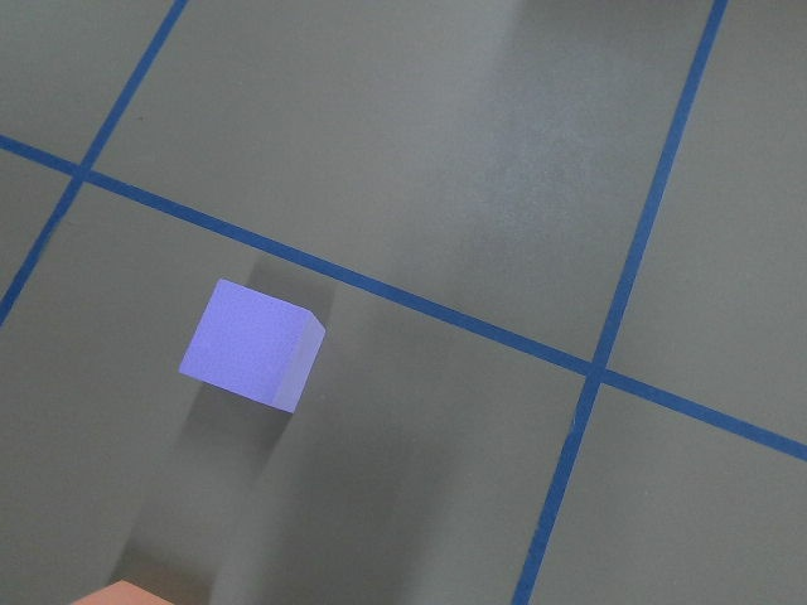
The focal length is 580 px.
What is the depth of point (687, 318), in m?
0.408
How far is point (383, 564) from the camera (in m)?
0.374
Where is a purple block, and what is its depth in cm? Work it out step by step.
Pixel: (254, 347)
Edges: (198, 324), (310, 366)
Span in the image = √((310 − 198)² + (366 − 324)²) = 120 px
Physical span ≈ 7.7 cm
Distance from the camera = focal length × physical span / span in the image = 580 × 7.7 / 120 = 37.2 cm
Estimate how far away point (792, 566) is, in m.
0.370
